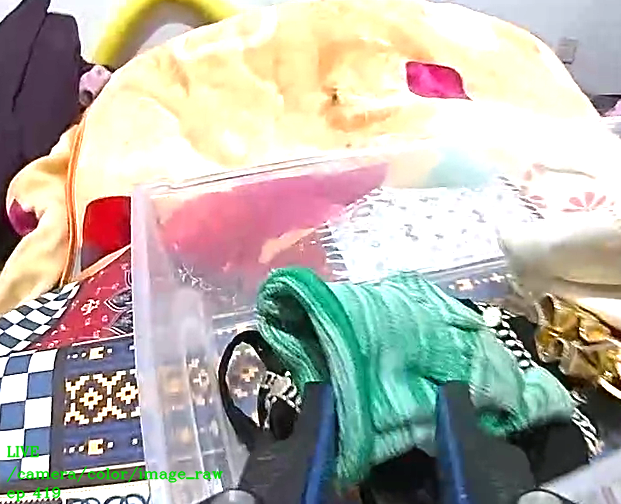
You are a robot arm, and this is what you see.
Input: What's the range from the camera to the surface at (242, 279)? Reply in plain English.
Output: By my estimate, the surface at (242, 279) is 247 millimetres from the camera.
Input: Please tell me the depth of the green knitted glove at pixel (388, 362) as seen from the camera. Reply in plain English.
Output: The distance between the lens and the green knitted glove at pixel (388, 362) is 138 millimetres.
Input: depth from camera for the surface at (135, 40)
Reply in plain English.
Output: The camera is separated from the surface at (135, 40) by 1377 millimetres.
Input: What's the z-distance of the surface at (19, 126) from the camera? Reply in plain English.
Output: From where the picture was taken, the surface at (19, 126) is about 656 millimetres away.
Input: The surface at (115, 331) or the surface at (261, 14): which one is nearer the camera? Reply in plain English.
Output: Comparing the surface at (115, 331) and the surface at (261, 14), the smaller distance from the camera belongs to the surface at (115, 331).
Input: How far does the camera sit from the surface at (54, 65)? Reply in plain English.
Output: Relative to the camera, the surface at (54, 65) sits at a depth of 728 millimetres.
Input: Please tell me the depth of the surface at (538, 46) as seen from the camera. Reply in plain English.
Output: The depth of the surface at (538, 46) is 808 millimetres.
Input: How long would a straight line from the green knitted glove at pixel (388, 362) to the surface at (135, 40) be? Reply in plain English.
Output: The actual distance between the green knitted glove at pixel (388, 362) and the surface at (135, 40) is close to 1461 millimetres.
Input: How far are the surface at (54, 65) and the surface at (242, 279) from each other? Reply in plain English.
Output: distance from the surface at (54, 65) to the surface at (242, 279) is roughly 659 millimetres
